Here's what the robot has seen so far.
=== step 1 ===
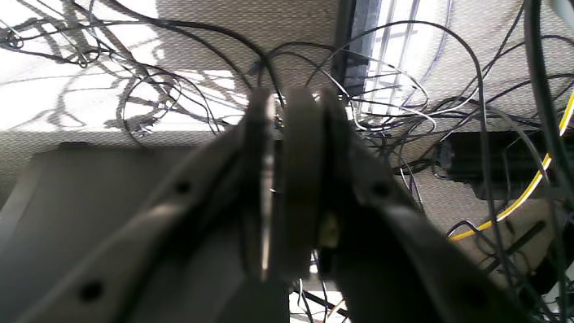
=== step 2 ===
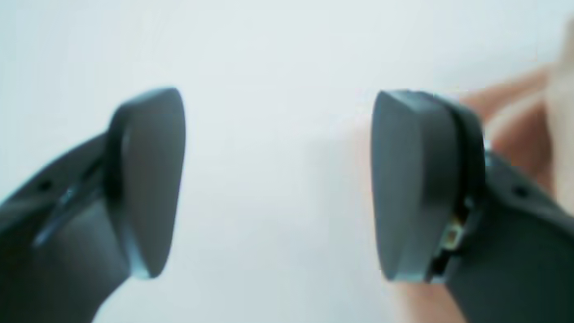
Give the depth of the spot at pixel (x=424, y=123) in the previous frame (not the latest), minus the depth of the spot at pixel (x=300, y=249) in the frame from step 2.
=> 59 cm
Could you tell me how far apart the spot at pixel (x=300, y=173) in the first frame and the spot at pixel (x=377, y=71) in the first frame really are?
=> 61 cm
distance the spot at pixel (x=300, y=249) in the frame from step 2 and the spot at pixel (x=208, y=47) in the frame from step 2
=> 13 cm
